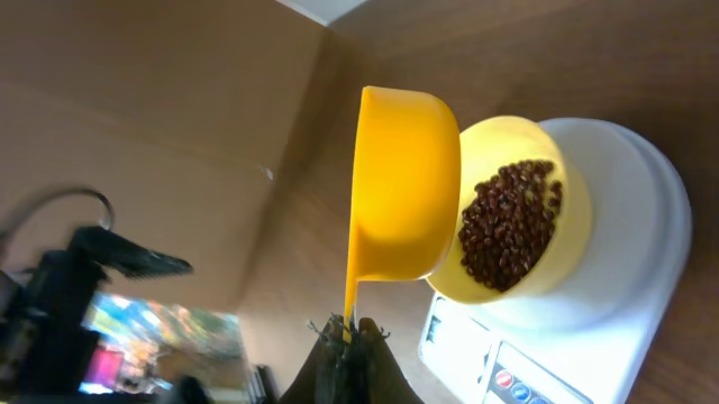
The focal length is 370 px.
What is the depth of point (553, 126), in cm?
25.0
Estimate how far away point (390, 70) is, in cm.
57.2
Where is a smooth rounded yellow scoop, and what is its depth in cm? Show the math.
Position in the image: (406, 177)
Edges: (352, 202), (456, 209)
Size in the image = sqrt((456 - 352)^2 + (209 - 202)^2) = 104 px
Actual size ≈ 2.8 cm
Depth = focal length * actual size / size in the image = 370 * 2.8 / 104 = 10.0 cm
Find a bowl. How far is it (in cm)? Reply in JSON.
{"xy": [506, 139], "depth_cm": 24.2}
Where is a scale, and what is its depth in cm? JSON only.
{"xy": [547, 348], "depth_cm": 22.7}
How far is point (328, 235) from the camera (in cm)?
60.3
